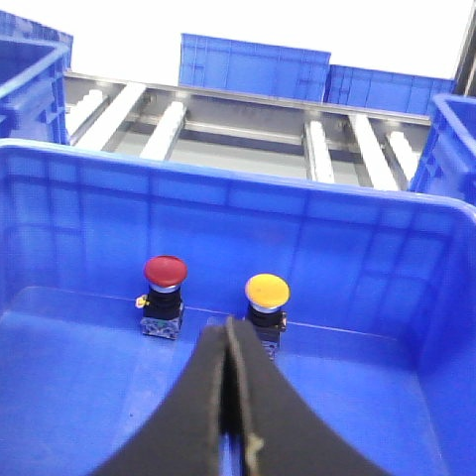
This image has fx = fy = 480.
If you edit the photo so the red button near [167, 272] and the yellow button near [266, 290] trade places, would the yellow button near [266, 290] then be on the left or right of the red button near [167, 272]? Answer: Left
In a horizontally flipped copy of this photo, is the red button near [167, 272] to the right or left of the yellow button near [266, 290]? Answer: Right
